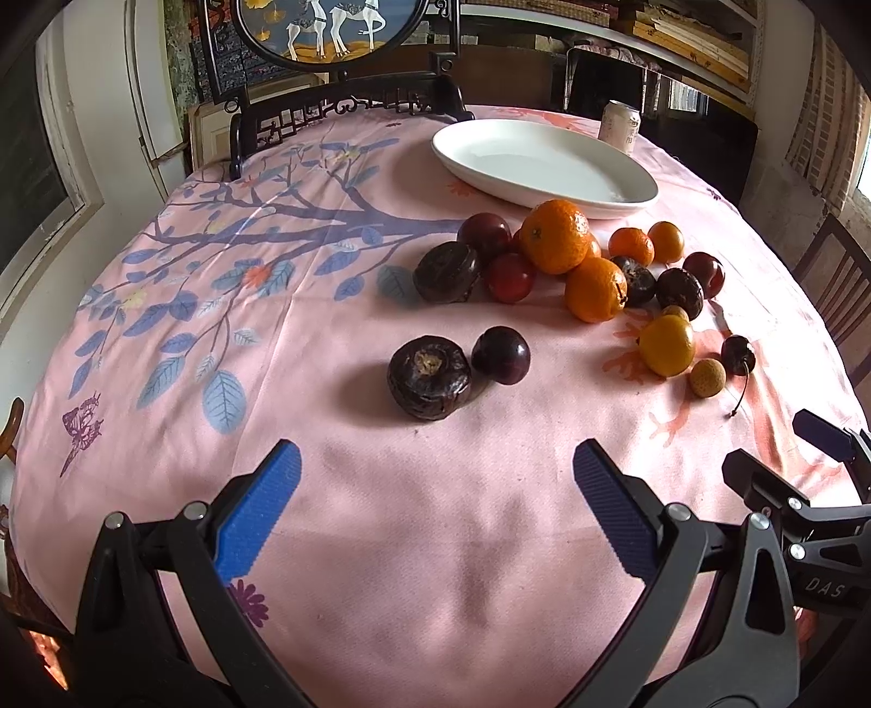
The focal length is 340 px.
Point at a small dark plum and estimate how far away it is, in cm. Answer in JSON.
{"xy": [501, 355], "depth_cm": 15.2}
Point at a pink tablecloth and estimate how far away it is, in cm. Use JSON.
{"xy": [436, 544], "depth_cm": 12.1}
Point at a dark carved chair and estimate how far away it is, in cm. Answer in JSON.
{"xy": [363, 89], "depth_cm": 41.3}
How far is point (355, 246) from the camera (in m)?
0.24
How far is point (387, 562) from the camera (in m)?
0.12
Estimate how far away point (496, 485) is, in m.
0.14
